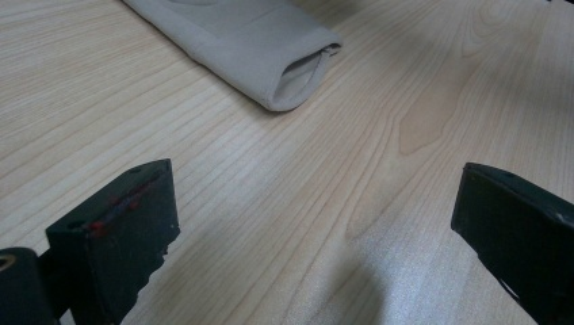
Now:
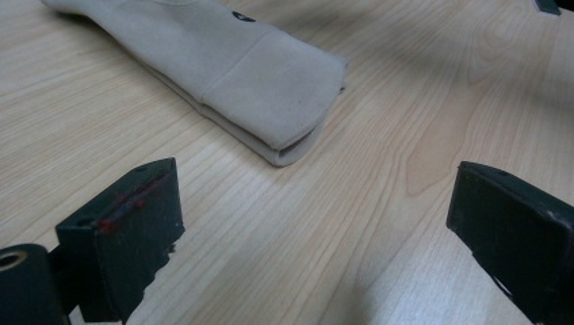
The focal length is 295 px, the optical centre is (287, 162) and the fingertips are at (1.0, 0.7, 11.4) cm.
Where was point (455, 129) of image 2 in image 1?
[448, 97]
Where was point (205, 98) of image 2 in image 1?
[196, 54]
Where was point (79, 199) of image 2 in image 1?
[58, 137]
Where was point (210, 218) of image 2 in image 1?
[200, 162]
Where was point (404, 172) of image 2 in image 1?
[397, 132]
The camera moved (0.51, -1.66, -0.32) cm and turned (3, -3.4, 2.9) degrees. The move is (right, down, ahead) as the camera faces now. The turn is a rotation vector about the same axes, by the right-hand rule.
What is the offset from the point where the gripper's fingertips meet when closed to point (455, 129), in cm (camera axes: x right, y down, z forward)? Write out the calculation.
In image 1: (448, 97)
Lens distortion: small
With the camera's turn undone = (448, 97) rotated by (-3, 3.4, -2.9) degrees = (466, 102)
Parallax in y = 102 - 129 = -27 px
Pixels from centre = 102 - 162 = -60 px
Depth = (focal length × move down - pixels from centre × move ahead) / parallax = (295 × (-1.66) - (-60) × (-0.32)) / (-27) = (-489.7 - 19.2) / (-27) = -508.9 / (-27) = 18.8 cm
Right of the camera ≈ 10.8 cm
Down from the camera ≈ -2.2 cm
From the fingertips = (right, down, depth) - fingertips = (10.8, -2.2, 18.8) - (1.0, 0.7, 11.4) = (9.8, -2.9, 7.4) cm
Between the fingers? no
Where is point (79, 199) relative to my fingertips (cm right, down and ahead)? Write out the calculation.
In image 1: (58, 137)
Lens distortion: small
With the camera's turn undone = (58, 137) rotated by (-3, 3.4, -2.9) degrees = (85, 164)
Parallax in y = 164 - 199 = -35 px
Pixels from centre = 164 - 162 = 2 px
Depth = (focal length × move down - pixels from centre × move ahead) / parallax = (295 × (-1.66) - 2 × (-0.32)) / (-35) = (-489.7 - (-0.64)) / (-35) = -489.06 / (-35) = 14.0 cm
Right of the camera = (x - centre x) × depth / focal length = (79 - 287) × 14.0 / 295 = -9.9 cm
Down from the camera = (y - centre y) × depth / focal length = (199 - 162) × 14.0 / 295 = 1.8 cm
From the fingertips = (right, down, depth) - fingertips = (-9.9, 1.8, 14.0) - (1.0, 0.7, 11.4) = (-10.9, 1.1, 2.6) cm
Between the fingers? no
